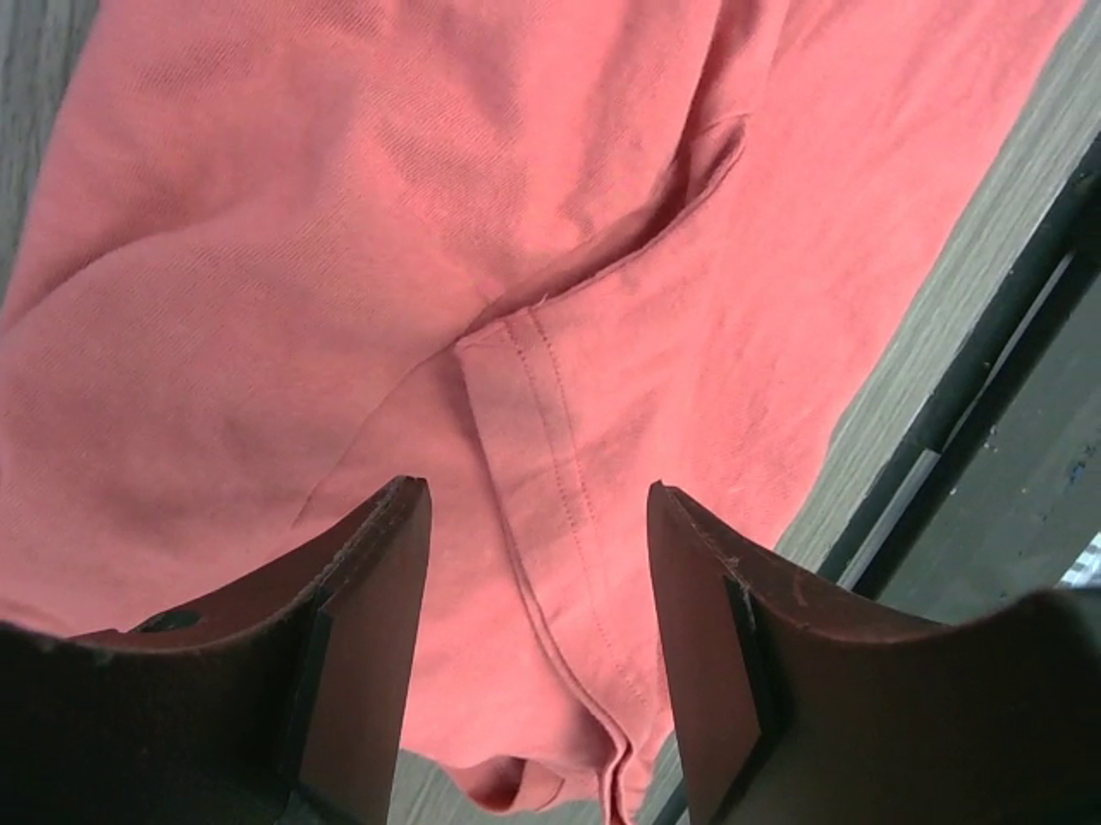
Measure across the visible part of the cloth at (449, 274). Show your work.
Actual size ~ 22.2 cm
Endpoints: (58, 121), (833, 424)
Size in the image = sqrt((833 - 58)**2 + (424 - 121)**2) = 832 px
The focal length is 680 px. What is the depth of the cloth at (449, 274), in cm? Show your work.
Distance from the camera = focal length * actual size / size in the image = 680 * 22.2 / 832 = 18.1 cm
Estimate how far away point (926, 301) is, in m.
0.23
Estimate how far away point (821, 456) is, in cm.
22.6
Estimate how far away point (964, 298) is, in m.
0.24
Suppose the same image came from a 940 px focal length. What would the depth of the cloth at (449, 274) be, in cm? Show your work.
Distance from the camera = focal length * actual size / size in the image = 940 * 22.2 / 832 = 25.1 cm
